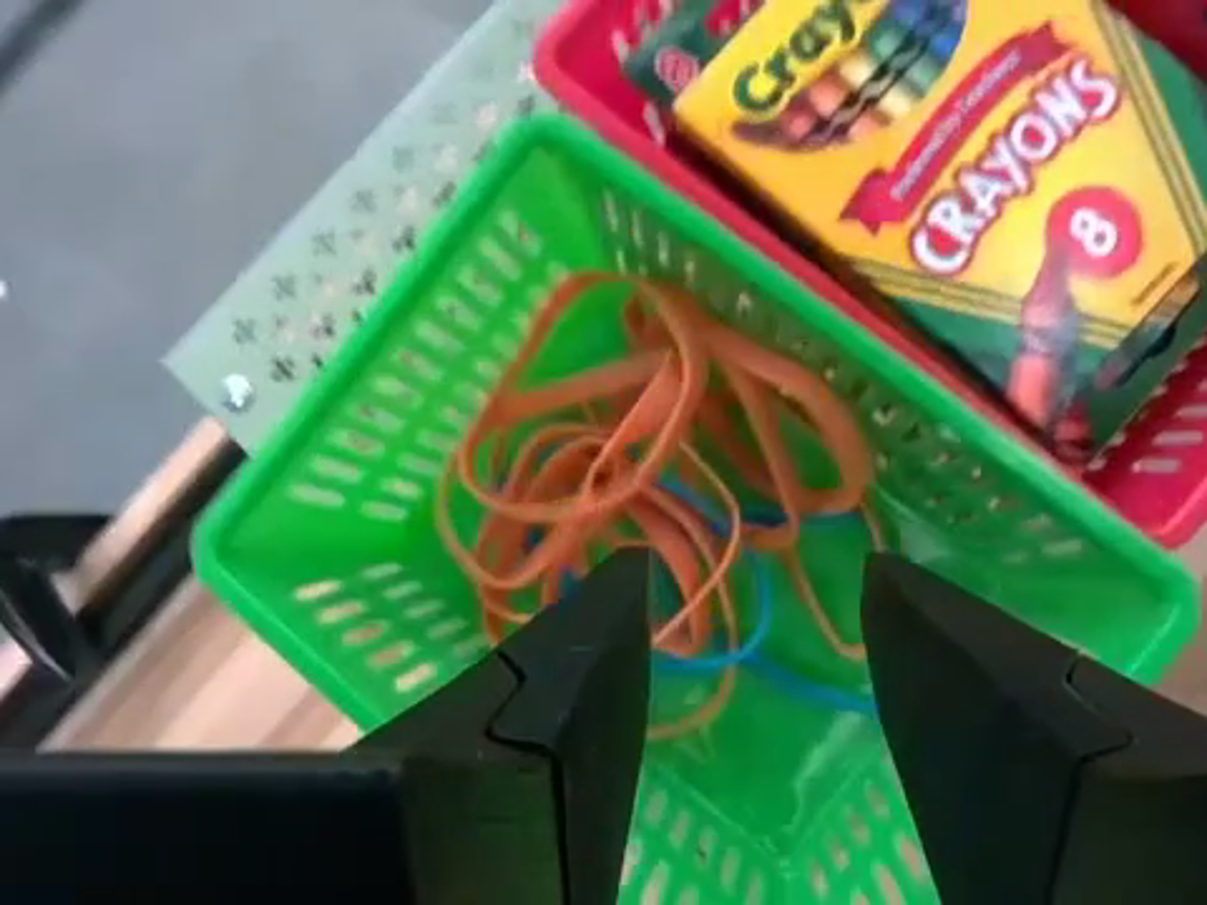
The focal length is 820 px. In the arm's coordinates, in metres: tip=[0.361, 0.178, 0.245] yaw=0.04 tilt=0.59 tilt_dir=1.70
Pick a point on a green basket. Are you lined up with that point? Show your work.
Green basket: pixel (401, 504)
Where the gripper would land: (750, 624)
Error right in the picture ~ -0.084 m
Error up in the picture ~ 0.028 m
Picture right, in the arm's axes = (cos(yaw), sin(yaw)) = (cos(0.04), sin(0.04)) = (0.999, 0.040)
Picture up, in the arm's axes = (-sin(yaw), cos(yaw)) = (-0.040, 0.999)
Move = error right * picture right + error up * picture up = -0.084 * (0.999, 0.040) + 0.028 * (-0.040, 0.999) = (-0.085, 0.025) m
New position = tip + move = (0.361, 0.178) + (-0.085, 0.025) = (0.276, 0.203) m
Length of the move = sqrt((-0.085)**2 + 0.025**2) = 0.089 m
Lined up (within 0.02 m)? 0.089 >= 0.02, so no
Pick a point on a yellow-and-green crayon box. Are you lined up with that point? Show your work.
Yellow-and-green crayon box: pixel (981, 152)
Where the gripper would land: (750, 624)
Error right in the picture ~ 0.044 m
Error up in the picture ~ 0.086 m
Picture right, in the arm's axes = (cos(yaw), sin(yaw)) = (cos(0.04), sin(0.04)) = (0.999, 0.040)
Picture up, in the arm's axes = (-sin(yaw), cos(yaw)) = (-0.040, 0.999)
Move = error right * picture right + error up * picture up = 0.044 * (0.999, 0.040) + 0.086 * (-0.040, 0.999) = (0.041, 0.088) m
New position = tip + move = (0.361, 0.178) + (0.041, 0.088) = (0.402, 0.266) m
Length of the move = sqrt(0.041**2 + 0.088**2) = 0.097 m
Lined up (within 0.02 m)? 0.097 >= 0.02, so no
